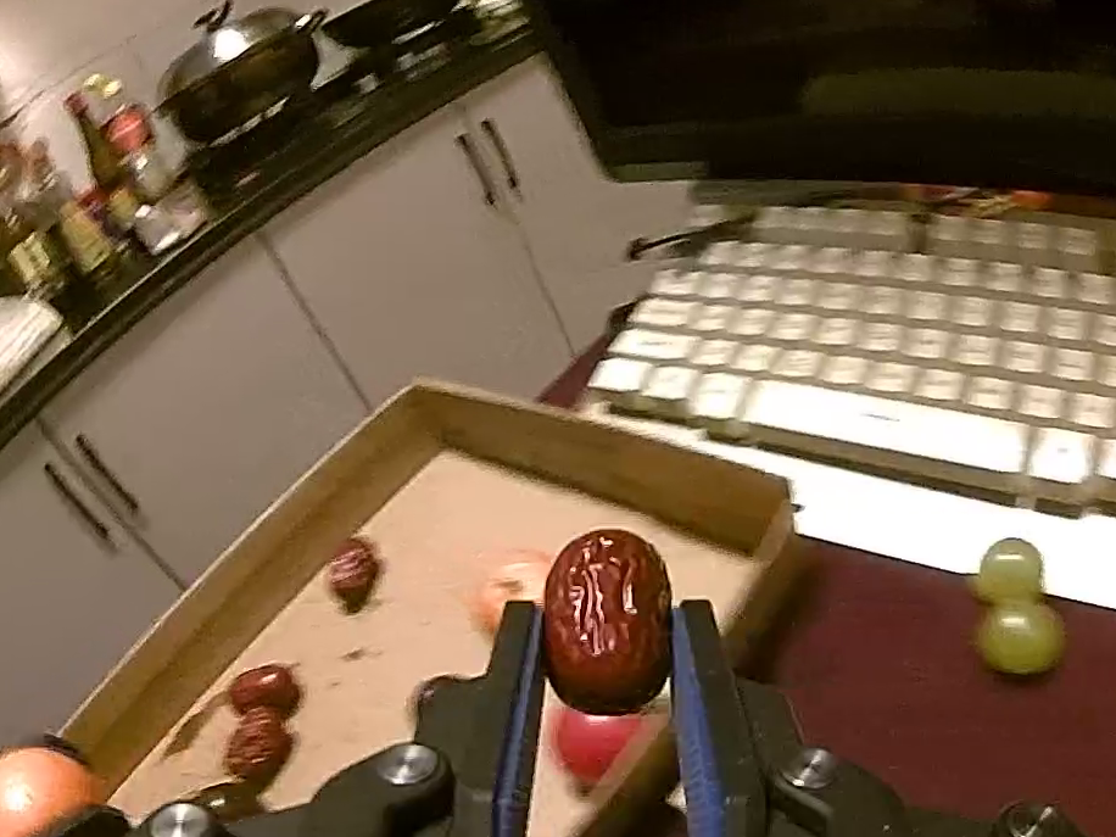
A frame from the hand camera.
To pick up the wrinkled red date located at column 606, row 604, how wide is it across? -> 0.8in
Find the depth of the wrinkled red date located at column 606, row 604. -> 4.5in
